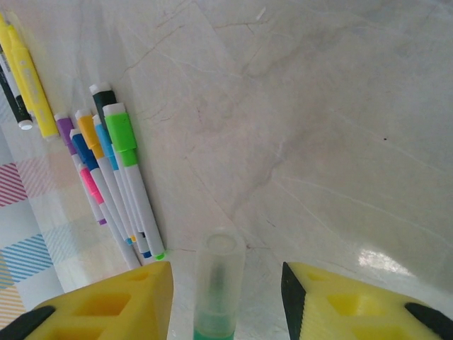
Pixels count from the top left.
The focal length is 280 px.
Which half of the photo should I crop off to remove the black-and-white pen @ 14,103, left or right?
Left.
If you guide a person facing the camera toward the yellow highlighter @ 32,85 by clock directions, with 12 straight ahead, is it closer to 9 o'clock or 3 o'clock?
3 o'clock.
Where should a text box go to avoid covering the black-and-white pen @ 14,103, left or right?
Right.
